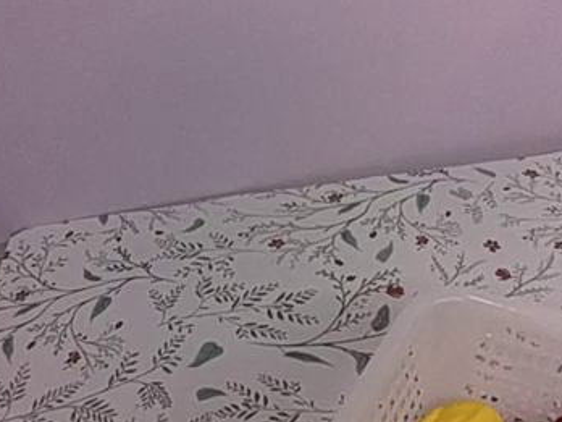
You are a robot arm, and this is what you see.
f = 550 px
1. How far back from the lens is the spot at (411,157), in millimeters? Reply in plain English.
Estimated at 624 millimetres.
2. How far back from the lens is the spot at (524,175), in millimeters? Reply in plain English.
Estimated at 601 millimetres.
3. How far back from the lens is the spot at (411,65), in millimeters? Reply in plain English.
Estimated at 552 millimetres.
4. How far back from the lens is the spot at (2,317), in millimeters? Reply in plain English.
Estimated at 482 millimetres.
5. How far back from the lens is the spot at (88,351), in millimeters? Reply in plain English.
Estimated at 449 millimetres.
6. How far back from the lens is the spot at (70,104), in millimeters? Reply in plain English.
Estimated at 510 millimetres.
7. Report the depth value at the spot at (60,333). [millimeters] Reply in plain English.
It's about 466 millimetres away.
